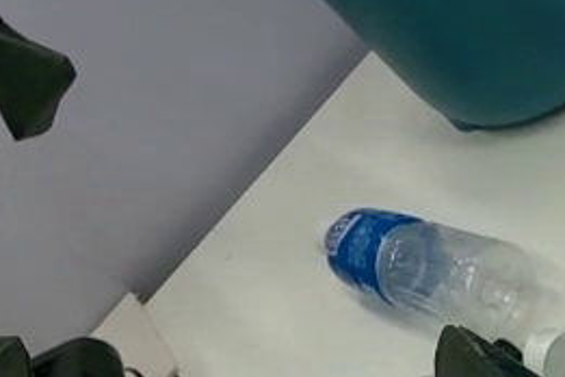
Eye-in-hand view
<question>What width must the gripper clear to close on the blue-ended bottle at pixel column 431, row 258? Reply in plain English.</question>
<answer>Best guess: 68 mm.</answer>
<question>Depth to the blue-ended bottle at pixel column 431, row 258, please. Reply in plain English.</question>
<answer>Roughly 585 mm.</answer>
